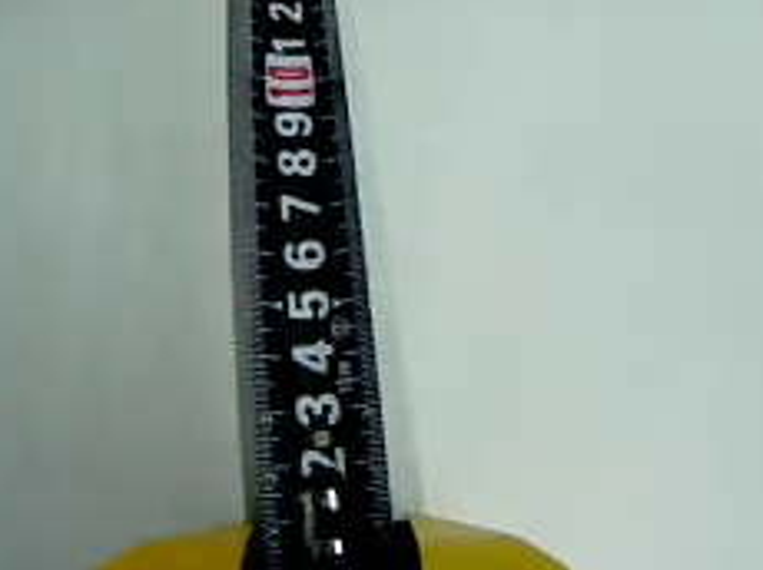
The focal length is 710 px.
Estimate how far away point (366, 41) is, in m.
0.167
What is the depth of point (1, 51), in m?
0.175
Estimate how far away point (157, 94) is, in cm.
16.5
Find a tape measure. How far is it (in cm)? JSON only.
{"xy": [316, 425], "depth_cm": 12.1}
